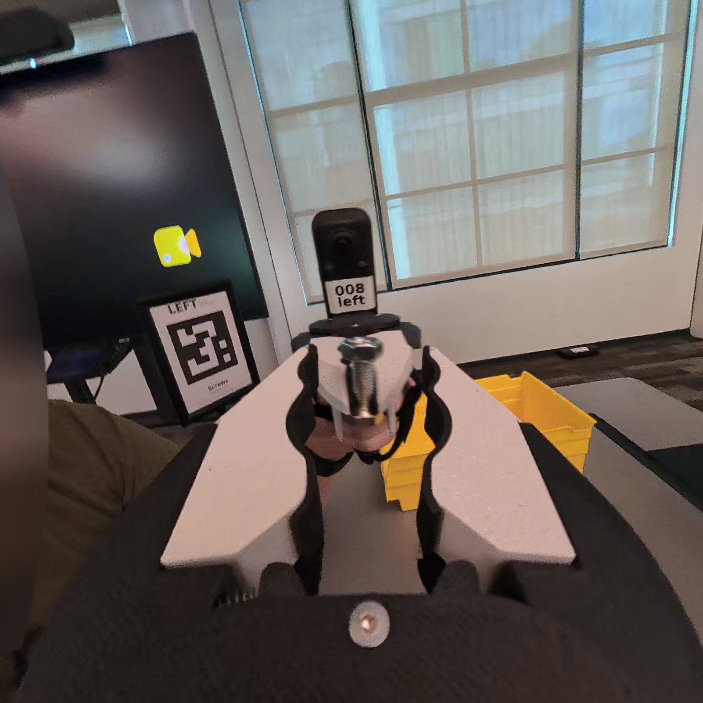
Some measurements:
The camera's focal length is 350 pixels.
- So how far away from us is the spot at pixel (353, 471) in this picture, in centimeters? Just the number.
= 61.7
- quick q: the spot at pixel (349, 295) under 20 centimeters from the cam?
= No
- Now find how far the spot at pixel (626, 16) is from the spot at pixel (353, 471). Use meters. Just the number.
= 3.582
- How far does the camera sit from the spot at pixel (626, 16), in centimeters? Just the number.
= 244.1
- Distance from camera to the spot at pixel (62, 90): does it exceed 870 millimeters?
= Yes
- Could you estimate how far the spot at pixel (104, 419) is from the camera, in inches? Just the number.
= 16.6
